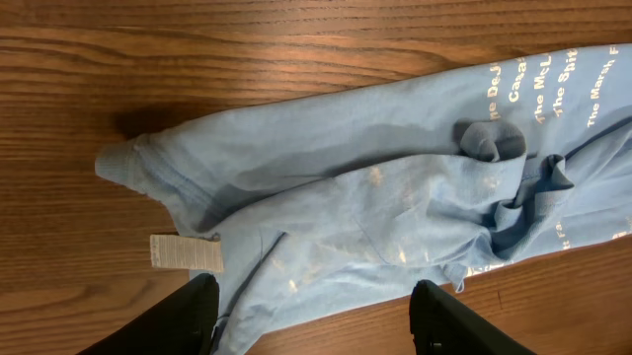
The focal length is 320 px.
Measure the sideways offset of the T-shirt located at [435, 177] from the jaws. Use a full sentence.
The lateral move that lines the hand up with the T-shirt located at [435, 177] is 84 millimeters to the right.
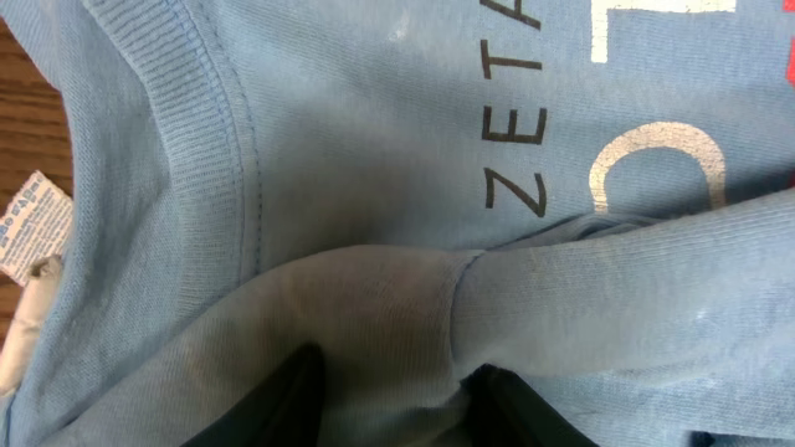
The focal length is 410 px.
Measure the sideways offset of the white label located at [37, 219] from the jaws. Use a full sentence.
The lateral move that lines the hand up with the white label located at [37, 219] is 92 millimeters to the left.
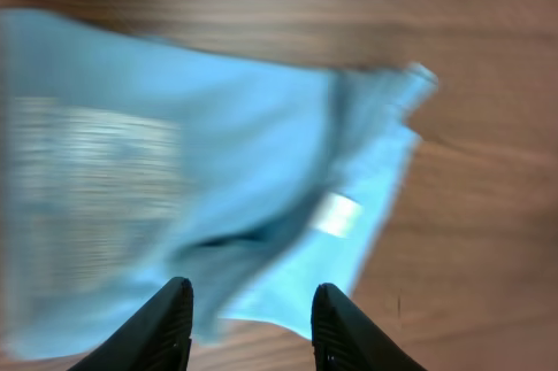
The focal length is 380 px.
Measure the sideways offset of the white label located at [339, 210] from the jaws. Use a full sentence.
The lateral move that lines the hand up with the white label located at [339, 210] is 60 millimeters to the right.
